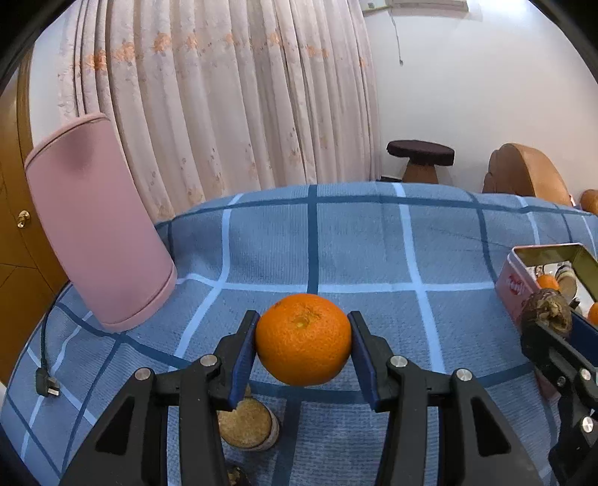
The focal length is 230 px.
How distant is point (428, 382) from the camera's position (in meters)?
0.065

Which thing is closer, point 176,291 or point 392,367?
point 392,367

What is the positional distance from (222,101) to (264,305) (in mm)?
1018

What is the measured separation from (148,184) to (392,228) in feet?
2.764

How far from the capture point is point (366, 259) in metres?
0.227

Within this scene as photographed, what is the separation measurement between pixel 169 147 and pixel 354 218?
0.830 metres

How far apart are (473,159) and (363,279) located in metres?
2.429

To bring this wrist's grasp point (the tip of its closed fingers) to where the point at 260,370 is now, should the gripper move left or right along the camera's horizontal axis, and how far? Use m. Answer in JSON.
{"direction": "left", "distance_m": 0.030}

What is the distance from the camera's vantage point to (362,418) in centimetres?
11.7

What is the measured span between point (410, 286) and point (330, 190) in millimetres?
142

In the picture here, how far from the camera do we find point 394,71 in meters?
1.599

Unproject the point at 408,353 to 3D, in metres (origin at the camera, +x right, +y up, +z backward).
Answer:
(0.081, -0.072, -0.149)

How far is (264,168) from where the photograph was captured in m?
1.152

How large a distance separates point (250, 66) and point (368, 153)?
1490 millimetres

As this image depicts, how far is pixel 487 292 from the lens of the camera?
178mm

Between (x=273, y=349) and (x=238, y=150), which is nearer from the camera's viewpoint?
(x=273, y=349)

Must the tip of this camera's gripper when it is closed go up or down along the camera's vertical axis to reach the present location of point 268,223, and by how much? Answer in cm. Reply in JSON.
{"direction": "up", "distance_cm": 7.3}

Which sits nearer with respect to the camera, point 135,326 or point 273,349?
point 273,349

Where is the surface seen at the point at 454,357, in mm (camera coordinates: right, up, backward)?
(118, -77, -136)

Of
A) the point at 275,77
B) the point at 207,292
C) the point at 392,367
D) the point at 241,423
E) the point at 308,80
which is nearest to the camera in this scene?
the point at 392,367

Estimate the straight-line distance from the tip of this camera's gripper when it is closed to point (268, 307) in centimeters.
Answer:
8.6

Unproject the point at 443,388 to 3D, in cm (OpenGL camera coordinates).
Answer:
(5.0, -4.6, -6.1)

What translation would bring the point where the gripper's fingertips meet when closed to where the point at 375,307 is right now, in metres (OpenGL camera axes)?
(0.065, -0.009, -0.061)

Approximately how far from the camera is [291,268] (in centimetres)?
23.8

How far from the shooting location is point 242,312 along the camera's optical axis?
207mm

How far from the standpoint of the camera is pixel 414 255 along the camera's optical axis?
0.726ft

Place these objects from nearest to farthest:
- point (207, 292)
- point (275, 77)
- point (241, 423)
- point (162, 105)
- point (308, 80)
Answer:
point (241, 423) < point (207, 292) < point (162, 105) < point (275, 77) < point (308, 80)
